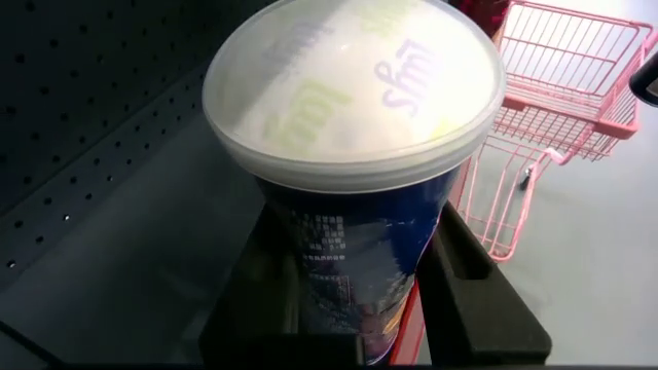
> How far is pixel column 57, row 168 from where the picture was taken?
28.0cm
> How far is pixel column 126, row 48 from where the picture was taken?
30.2cm
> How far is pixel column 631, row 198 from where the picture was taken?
139.6cm
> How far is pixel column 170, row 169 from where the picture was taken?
35.5cm
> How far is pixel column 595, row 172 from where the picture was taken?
148.8cm
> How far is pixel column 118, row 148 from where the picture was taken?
32.8cm
